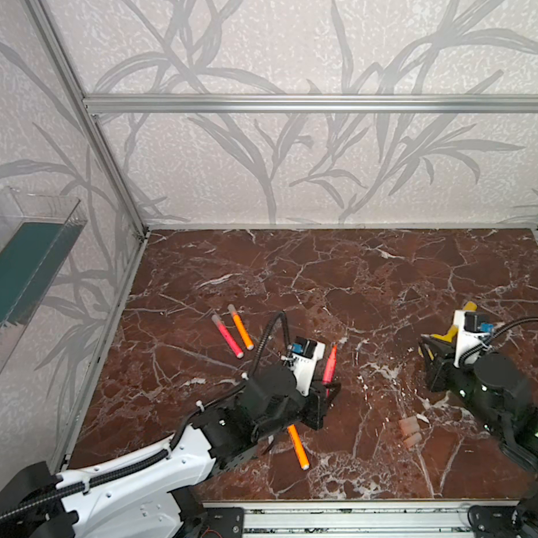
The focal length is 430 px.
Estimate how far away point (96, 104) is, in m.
0.956
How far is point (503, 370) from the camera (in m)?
0.587
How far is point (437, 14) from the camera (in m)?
0.850
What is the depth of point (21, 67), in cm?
80.0
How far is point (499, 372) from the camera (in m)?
0.584
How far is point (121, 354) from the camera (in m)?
0.980
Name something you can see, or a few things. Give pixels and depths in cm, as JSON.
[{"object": "clear pen cap pair", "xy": [408, 425], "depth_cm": 87.1}, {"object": "orange pen beside red", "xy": [232, 309], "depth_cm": 105.3}, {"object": "clear pen cap pair", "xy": [406, 427], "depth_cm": 87.0}]
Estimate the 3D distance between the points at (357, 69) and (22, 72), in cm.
65.6
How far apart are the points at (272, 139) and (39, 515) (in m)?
0.855
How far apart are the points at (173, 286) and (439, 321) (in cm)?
68.6
